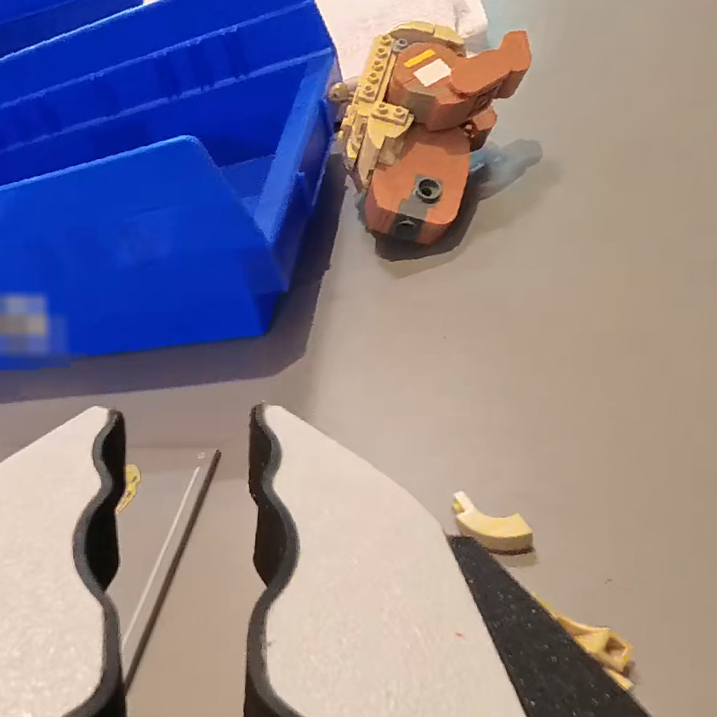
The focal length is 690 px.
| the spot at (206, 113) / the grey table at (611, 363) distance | 30.5 cm |
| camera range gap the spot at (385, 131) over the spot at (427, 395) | 6.9 cm |
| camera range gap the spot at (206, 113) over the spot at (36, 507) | 37.0 cm |
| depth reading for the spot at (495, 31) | 53.4 cm |
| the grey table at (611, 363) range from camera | 27.6 cm |
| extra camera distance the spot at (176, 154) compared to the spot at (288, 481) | 15.6 cm |
